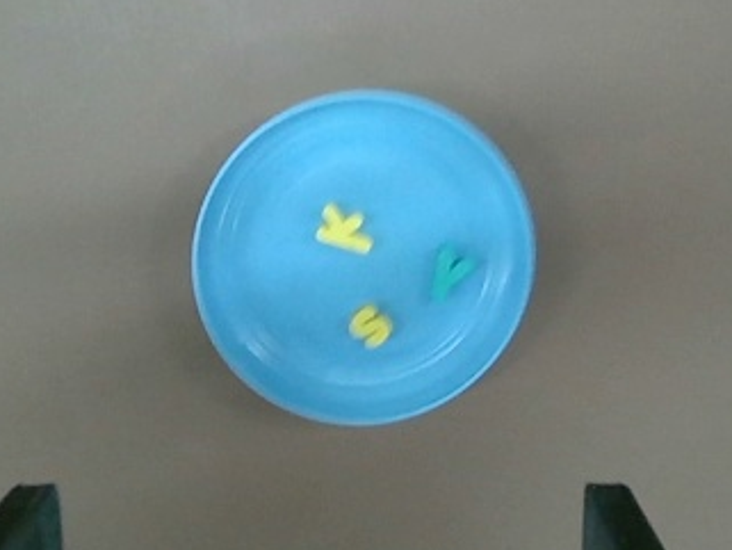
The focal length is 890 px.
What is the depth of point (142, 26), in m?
0.507
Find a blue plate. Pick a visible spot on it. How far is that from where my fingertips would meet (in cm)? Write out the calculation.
Where the fingertips would meet: pixel (325, 504), depth ≈ 16.4 cm
Blue plate: pixel (366, 238), depth ≈ 53.0 cm
Forward = object depth - fingertip depth = 53.0 - 16.4 = 36.6 cm
Right of the fingertips ≈ 0.1 cm
Down from the fingertips ≈ -2.1 cm
Distance = sqrt(forward^2 + right^2 + down^2) = sqrt(36.6^2 + 0.1^2 + (-2.1)^2) = 36.7 cm
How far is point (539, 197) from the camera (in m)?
0.545
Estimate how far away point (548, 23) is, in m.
0.530
